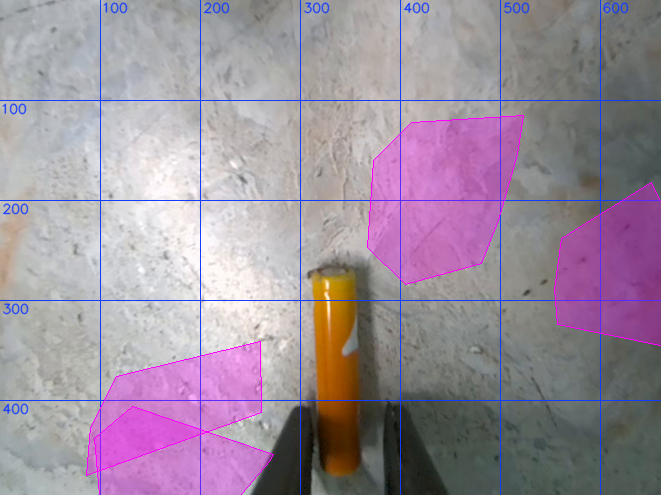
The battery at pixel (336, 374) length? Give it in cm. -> 4.6
